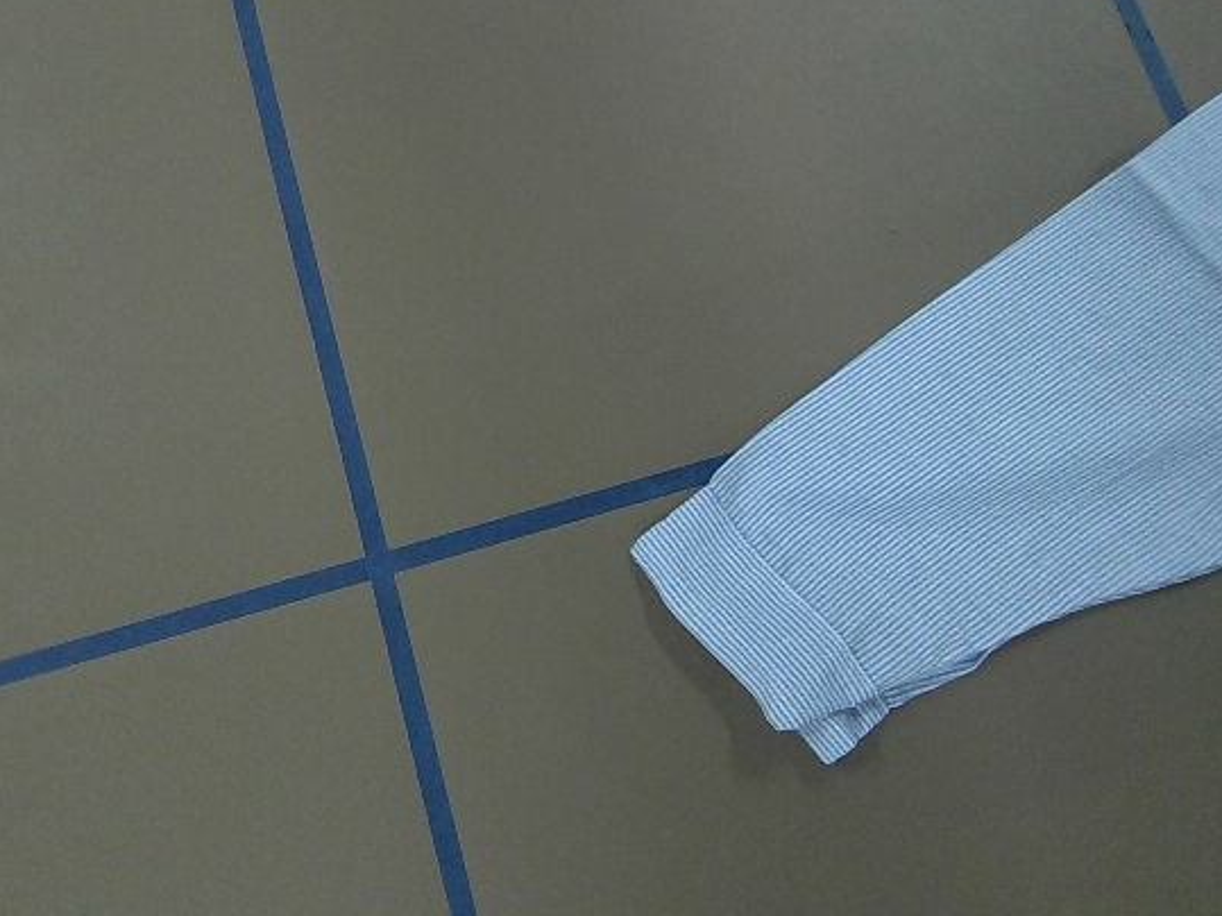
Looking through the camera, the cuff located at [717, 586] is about 43.2 centimeters away.
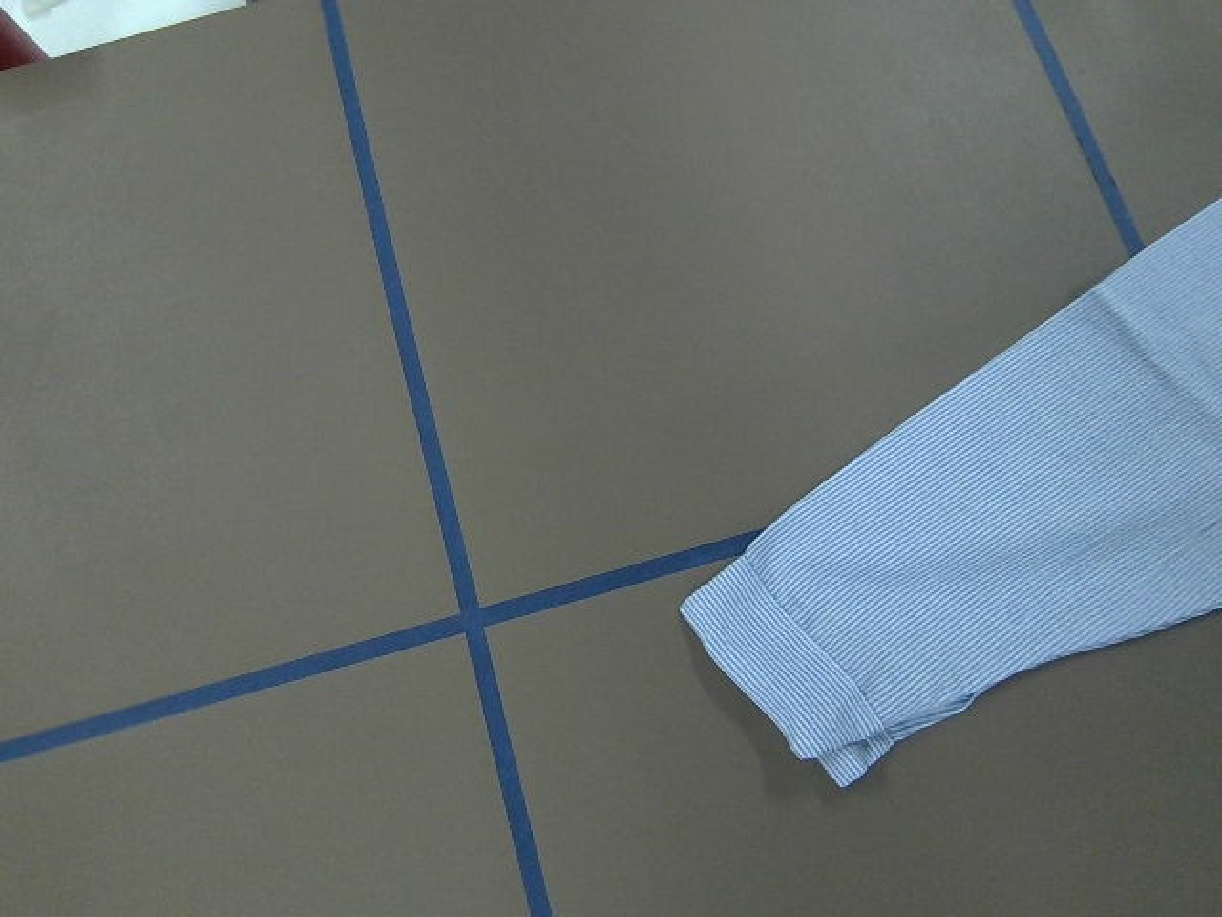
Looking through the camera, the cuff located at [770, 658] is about 43.5 centimeters away.
